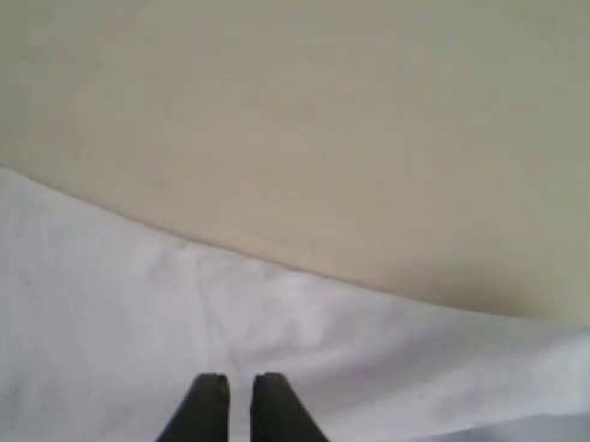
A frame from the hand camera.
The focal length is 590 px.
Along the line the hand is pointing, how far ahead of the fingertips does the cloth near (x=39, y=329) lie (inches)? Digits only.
5.8
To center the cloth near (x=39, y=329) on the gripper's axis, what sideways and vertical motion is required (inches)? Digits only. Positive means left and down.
3.6, 2.3
